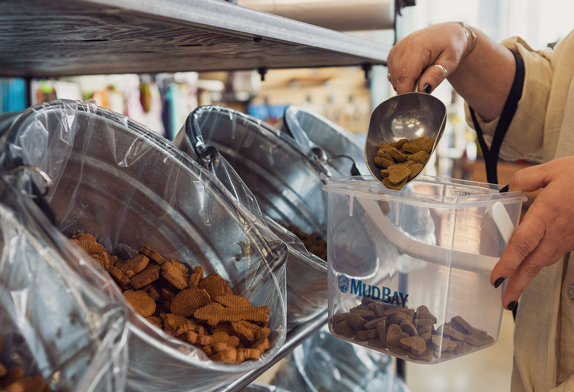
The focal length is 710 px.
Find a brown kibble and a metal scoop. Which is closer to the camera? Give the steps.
Brown kibble: pixel (232, 314), depth ≈ 72.3 cm
Metal scoop: pixel (403, 124), depth ≈ 92.2 cm
Depths: 72.3 < 92.2
Closer: brown kibble
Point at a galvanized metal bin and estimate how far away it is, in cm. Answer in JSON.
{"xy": [268, 188], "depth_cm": 113.1}
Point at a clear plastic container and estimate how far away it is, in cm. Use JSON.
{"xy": [418, 265], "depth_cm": 79.8}
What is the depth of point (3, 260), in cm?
57.4
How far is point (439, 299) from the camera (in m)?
0.78
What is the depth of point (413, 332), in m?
0.77
